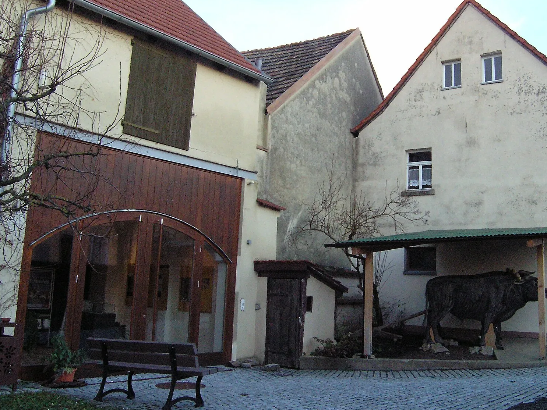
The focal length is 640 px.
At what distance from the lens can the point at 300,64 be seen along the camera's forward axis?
1780cm

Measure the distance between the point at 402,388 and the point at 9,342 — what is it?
5.82m

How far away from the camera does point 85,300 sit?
35.4 ft

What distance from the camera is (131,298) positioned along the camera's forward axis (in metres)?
11.5

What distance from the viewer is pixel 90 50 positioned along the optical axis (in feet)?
36.6

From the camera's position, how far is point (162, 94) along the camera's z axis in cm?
1222

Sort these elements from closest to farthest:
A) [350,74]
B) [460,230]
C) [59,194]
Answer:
[59,194], [460,230], [350,74]

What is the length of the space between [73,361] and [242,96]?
6.68 metres

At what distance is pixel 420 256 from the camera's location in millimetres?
17828

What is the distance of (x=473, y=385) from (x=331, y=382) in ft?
7.72

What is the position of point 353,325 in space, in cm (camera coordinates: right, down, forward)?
(208, 311, 1651)

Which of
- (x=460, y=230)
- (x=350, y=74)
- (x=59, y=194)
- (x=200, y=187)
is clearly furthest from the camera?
(x=350, y=74)

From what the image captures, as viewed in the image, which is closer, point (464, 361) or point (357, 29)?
point (464, 361)

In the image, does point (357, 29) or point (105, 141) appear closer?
point (105, 141)

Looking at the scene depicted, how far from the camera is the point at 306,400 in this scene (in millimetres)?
9129

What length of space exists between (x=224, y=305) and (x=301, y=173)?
4.65m

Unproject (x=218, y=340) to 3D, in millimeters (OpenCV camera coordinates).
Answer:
(-1097, 2743, 13101)

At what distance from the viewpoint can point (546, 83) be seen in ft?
53.5

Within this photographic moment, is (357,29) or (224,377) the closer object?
(224,377)

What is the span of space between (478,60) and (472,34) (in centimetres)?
84

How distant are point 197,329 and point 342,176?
757cm

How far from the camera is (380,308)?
17.9 metres

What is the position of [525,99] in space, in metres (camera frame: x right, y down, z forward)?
(6.70, -2.80, 16.55)
